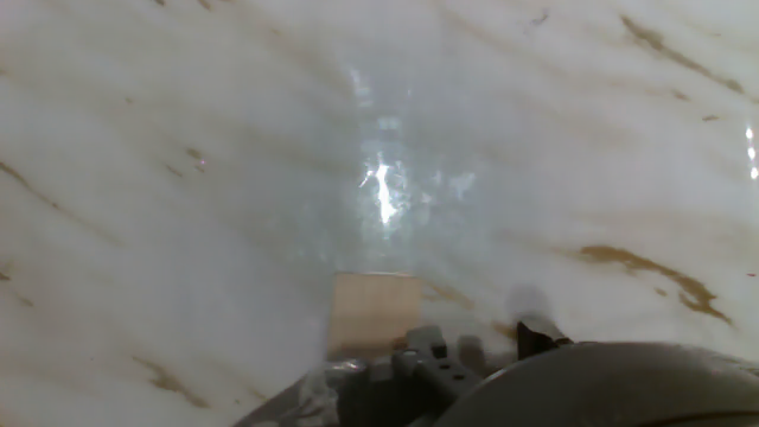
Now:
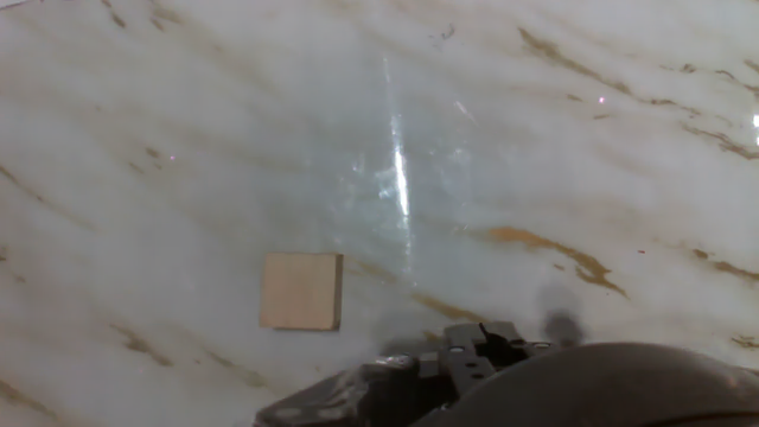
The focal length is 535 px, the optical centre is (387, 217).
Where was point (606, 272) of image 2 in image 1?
[712, 298]
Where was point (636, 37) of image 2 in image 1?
[747, 30]
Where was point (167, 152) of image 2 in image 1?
[206, 152]
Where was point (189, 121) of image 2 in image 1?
[232, 116]
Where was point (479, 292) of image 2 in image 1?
[571, 320]
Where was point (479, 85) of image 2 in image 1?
[572, 80]
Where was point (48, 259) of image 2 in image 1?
[61, 277]
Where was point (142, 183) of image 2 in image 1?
[176, 188]
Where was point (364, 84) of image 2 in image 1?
[439, 76]
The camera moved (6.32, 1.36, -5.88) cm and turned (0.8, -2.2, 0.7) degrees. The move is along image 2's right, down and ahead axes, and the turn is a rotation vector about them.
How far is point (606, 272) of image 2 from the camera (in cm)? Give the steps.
In image 1: (712, 298)
Lens distortion: small
Without the rotation = (712, 298) rotated by (-0.8, 2.2, -0.7) degrees = (743, 304)
Shift in x = 743 - 606 = 137 px
Pixels from centre = 743 - 387 = 356 px
Depth = (focal length * move right - pixels from centre * move ahead) / shift = (535 * 6.32 - 356 * (-5.88)) / 137 = (3381.2 - (-2093.28)) / 137 = 5474.48 / 137 = 40.0 cm
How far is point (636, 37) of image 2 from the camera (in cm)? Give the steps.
In image 1: (747, 30)
Lens distortion: small
Without the rotation = (747, 30) rotated by (-0.8, 2.2, -0.7) degrees = (773, 29)
Shift in x = 773 - 636 = 137 px
Pixels from centre = 773 - 387 = 386 px
Depth = (focal length * move right - pixels from centre * move ahead) / shift = (535 * 6.32 - 386 * (-5.88)) / 137 = (3381.2 - (-2269.68)) / 137 = 5650.88 / 137 = 41.2 cm
